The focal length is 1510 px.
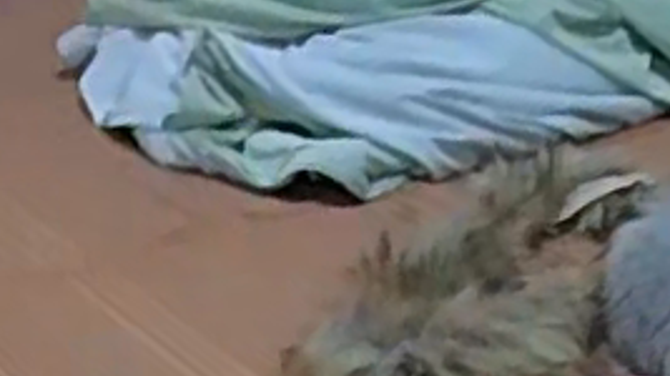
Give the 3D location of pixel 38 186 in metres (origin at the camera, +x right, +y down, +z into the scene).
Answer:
(-0.248, -0.001, 1.274)

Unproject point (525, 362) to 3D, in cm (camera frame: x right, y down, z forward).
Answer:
(11.1, 10.1, 86.9)

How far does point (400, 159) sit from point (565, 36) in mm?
267

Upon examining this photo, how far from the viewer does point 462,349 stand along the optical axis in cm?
86.6

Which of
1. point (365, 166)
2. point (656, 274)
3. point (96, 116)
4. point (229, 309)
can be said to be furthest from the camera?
point (96, 116)

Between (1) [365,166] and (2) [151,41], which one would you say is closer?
(1) [365,166]

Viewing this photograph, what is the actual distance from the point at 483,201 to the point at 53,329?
31.2 cm

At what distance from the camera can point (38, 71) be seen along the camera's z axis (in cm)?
151.1

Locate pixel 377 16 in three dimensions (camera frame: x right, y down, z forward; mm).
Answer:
(41, -163, 1437)

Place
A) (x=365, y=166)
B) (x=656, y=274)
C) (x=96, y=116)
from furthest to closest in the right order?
(x=96, y=116) > (x=365, y=166) > (x=656, y=274)

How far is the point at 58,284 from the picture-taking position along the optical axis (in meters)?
1.114

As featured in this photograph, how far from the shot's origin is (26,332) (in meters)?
1.035

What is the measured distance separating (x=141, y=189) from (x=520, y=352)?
495mm

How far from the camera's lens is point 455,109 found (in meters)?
1.296

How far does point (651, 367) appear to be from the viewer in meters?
0.894

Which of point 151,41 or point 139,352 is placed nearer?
point 139,352

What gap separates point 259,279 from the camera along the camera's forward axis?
1.107 meters

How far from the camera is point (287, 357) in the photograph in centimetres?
94.5

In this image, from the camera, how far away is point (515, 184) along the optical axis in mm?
1081

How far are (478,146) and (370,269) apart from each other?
36.1 cm

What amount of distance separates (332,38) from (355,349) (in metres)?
0.576

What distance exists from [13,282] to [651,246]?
0.468 m

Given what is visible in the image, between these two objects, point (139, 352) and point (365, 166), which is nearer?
point (139, 352)
